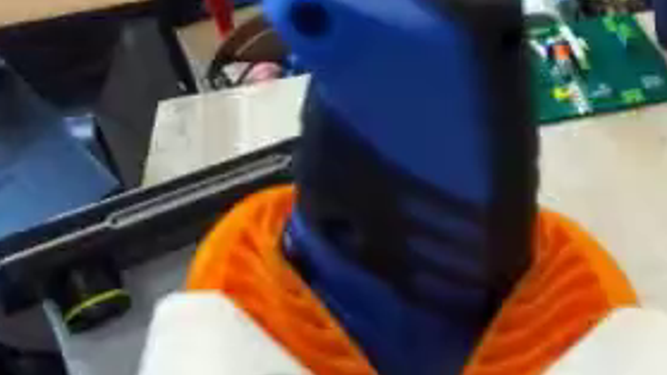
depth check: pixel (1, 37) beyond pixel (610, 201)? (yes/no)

yes

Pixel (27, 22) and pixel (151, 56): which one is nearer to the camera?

pixel (27, 22)

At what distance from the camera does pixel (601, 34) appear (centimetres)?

83.8 centimeters

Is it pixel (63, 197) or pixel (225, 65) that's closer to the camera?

pixel (63, 197)

